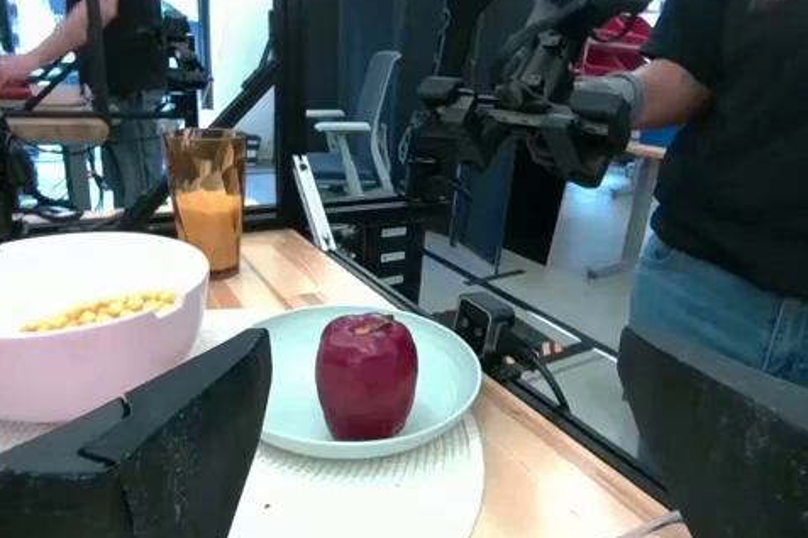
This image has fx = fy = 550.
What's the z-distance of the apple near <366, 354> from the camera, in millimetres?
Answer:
around 326 millimetres
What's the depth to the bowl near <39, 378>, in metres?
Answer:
around 0.311 metres
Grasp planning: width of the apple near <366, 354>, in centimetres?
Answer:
around 6.2 centimetres
